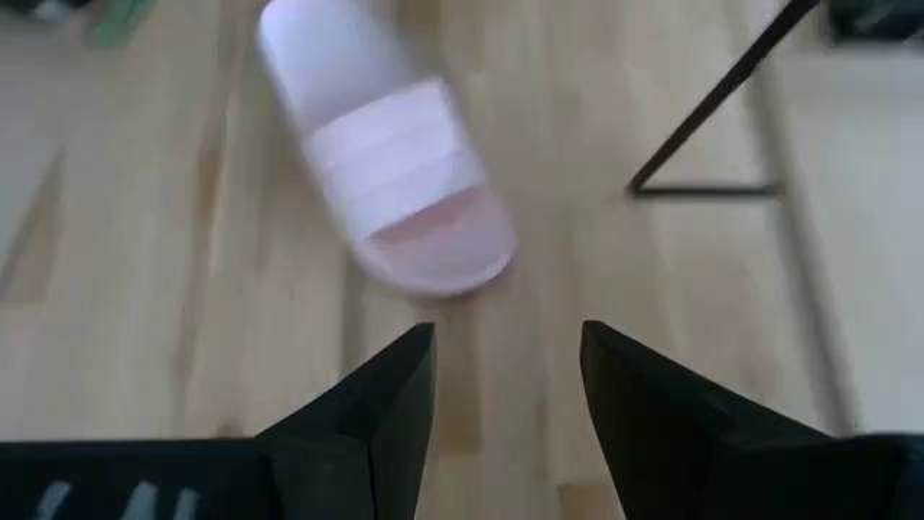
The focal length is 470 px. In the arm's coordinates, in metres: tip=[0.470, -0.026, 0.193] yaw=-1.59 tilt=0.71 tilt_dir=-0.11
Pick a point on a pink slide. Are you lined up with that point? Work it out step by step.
Pink slide: pixel (390, 156)
Where the gripper would land, going straight down: (466, 396)
Error right in the image ≈ -0.050 m
Error up in the image ≈ 0.133 m
Image right, in the arm's axes = (cos(yaw), sin(yaw)) = (cos(-1.59), sin(-1.59)) = (-0.019, -1.000)
Image up, in the arm's axes = (-sin(yaw), cos(yaw)) = (1.000, -0.019)
Move = error right × image right + error up × image up = -0.050 × (-0.019, -1.000) + 0.133 × (1.000, -0.019) = (0.134, 0.047) m
New position = tip + move = (0.470, -0.026) + (0.134, 0.047) = (0.604, 0.021) m
Length of the move = √(0.134² + 0.047²) = 0.142 m
Lined up (within 0.02 m)? 0.142 ≥ 0.02, so no
